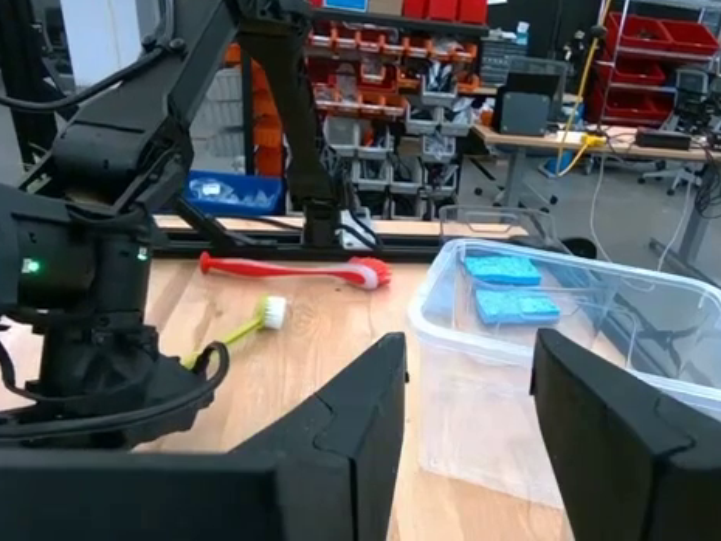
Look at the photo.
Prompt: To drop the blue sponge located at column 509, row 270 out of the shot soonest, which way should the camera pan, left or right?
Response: left

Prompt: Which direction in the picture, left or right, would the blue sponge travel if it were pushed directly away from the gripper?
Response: right

